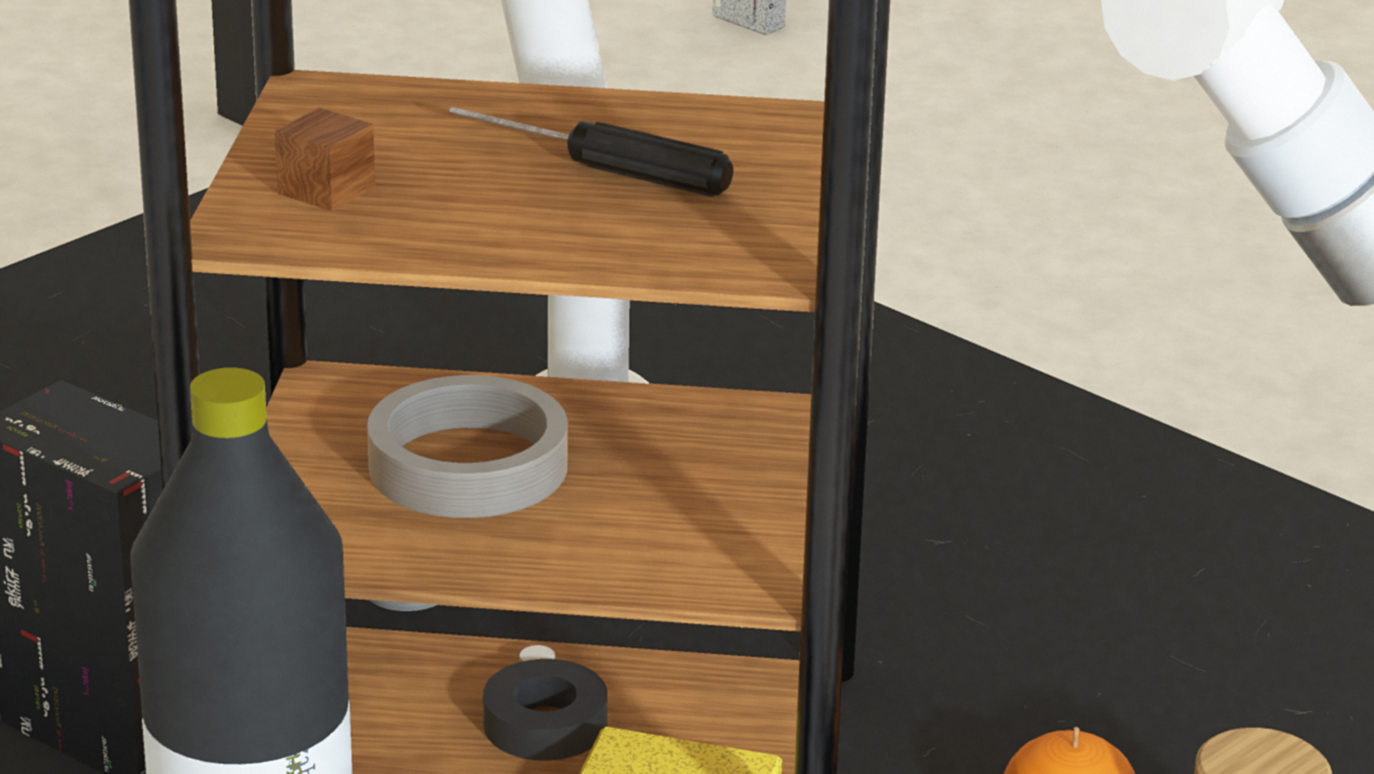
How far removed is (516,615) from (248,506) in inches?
17.45

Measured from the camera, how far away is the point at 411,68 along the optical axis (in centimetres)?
474.3

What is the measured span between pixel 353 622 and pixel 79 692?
187 mm

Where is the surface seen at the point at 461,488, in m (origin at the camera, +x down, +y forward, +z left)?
(0.047, 1.466, 0.105)

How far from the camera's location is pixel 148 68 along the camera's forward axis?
129.5 cm

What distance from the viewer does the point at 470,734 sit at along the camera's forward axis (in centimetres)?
159.7

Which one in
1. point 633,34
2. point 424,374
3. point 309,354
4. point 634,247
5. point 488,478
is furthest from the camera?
point 633,34

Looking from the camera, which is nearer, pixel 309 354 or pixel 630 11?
pixel 309 354

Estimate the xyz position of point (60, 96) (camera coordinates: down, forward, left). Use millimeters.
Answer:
(-425, 4624, 919)

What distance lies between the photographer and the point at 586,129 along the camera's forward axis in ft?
4.684

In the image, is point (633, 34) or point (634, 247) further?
point (633, 34)

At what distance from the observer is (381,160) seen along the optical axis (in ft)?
4.720

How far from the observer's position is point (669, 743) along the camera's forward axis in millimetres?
1543

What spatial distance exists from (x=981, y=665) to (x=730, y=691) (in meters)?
0.139

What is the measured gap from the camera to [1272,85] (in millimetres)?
1414

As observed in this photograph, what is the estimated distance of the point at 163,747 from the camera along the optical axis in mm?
1324

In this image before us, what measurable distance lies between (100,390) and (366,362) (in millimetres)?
163
